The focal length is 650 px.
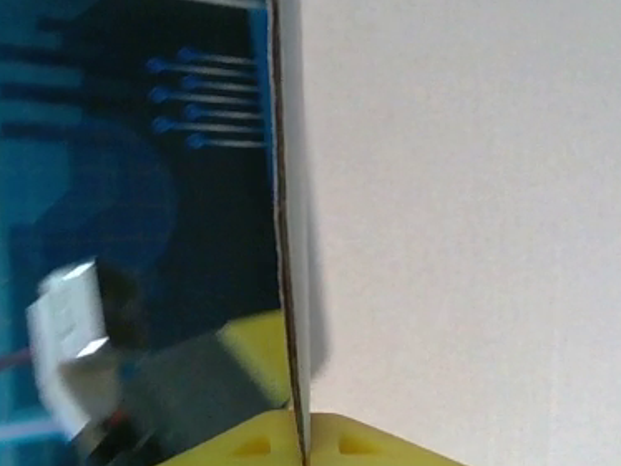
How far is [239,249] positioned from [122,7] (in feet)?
1.024

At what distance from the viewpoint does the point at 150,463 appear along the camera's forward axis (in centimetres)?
22.4

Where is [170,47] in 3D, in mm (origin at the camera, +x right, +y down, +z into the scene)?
(-166, -220, 759)

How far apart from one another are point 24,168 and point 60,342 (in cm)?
43.4

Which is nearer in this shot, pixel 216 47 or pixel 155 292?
pixel 155 292

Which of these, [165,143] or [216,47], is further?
[216,47]

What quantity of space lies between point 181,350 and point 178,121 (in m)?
0.553

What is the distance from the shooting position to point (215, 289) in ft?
2.376

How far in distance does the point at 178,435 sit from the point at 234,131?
0.595m

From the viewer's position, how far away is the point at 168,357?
0.750 feet

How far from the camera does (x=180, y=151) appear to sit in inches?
29.03

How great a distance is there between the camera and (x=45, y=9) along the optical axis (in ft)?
2.265

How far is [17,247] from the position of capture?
2.053 feet

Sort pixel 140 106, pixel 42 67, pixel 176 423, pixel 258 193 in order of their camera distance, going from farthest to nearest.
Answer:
pixel 258 193 → pixel 140 106 → pixel 42 67 → pixel 176 423

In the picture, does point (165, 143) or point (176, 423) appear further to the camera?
point (165, 143)

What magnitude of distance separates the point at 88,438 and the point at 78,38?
573 millimetres

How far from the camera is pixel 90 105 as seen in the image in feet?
2.278

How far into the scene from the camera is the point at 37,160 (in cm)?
65.3

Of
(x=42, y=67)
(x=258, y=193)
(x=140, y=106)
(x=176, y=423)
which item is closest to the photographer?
(x=176, y=423)

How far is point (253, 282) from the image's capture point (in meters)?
0.749

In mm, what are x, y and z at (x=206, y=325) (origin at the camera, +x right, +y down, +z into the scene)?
(-113, 101, 709)

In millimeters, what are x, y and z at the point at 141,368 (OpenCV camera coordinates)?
(-59, 48, 229)

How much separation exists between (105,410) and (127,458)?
26 millimetres
